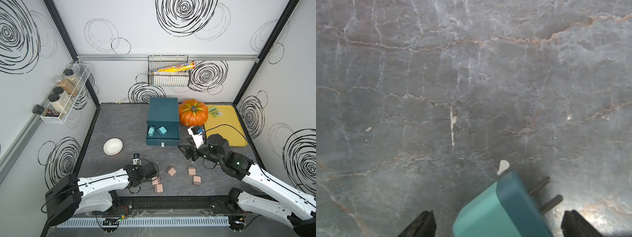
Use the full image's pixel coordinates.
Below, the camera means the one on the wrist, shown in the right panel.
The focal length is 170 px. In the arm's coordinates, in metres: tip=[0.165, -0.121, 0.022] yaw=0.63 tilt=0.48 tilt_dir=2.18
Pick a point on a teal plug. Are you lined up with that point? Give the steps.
Teal plug: at (494, 236)
Where the gripper would land: (498, 217)
Gap right in the picture: about -0.003 m
Gap up in the picture: about -0.008 m
Picture right, in the arm's axes = (cos(yaw), sin(yaw)) = (cos(0.63), sin(0.63)) = (0.808, 0.589)
Picture up, in the arm's axes = (-sin(yaw), cos(yaw)) = (-0.589, 0.808)
Move = gap right * picture right + gap up * picture up = -0.003 * (0.808, 0.589) + (-0.008) * (-0.589, 0.808) = (0.002, -0.008) m
New position = tip + move = (0.165, -0.121) + (0.002, -0.008) = (0.167, -0.129) m
Distance to move = sqrt(0.002^2 + (-0.008)^2) = 0.008 m
Lined up (within 0.02 m)? 0.008 < 0.02, so yes
